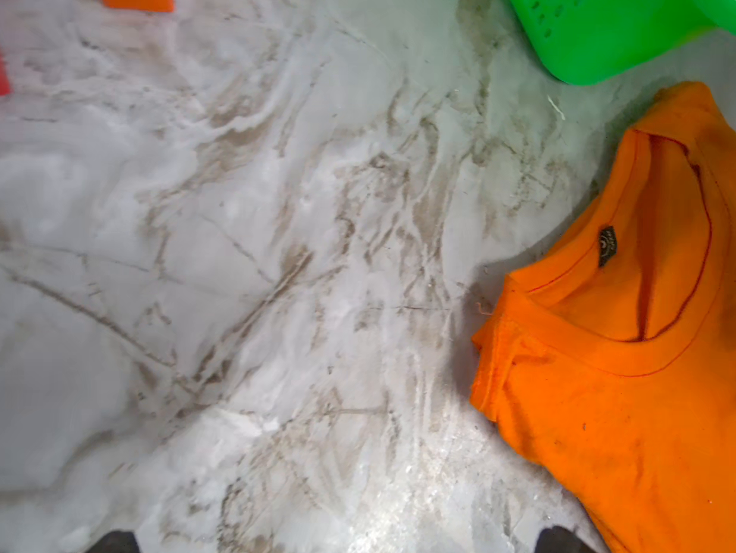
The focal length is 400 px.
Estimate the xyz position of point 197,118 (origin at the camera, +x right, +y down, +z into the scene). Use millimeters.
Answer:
(-80, -67, 188)

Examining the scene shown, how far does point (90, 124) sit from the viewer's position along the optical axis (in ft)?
0.565

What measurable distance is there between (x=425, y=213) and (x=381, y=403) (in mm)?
98

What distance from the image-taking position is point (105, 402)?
0.510 ft

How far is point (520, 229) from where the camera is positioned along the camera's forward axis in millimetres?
243

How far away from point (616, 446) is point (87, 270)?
281mm

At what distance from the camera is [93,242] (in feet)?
0.540

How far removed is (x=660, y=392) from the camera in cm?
24.6

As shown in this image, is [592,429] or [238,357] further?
[592,429]

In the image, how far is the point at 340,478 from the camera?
0.183 m

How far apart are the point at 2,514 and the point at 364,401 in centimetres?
15.2

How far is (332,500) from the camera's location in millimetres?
180

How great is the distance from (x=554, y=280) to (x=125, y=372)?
223 millimetres

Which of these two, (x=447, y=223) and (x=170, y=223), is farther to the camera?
(x=447, y=223)

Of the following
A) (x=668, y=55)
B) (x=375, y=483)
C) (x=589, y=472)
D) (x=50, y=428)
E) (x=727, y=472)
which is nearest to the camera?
(x=50, y=428)

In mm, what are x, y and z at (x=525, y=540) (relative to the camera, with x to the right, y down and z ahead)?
(86, 136, 212)

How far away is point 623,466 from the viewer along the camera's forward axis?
226mm
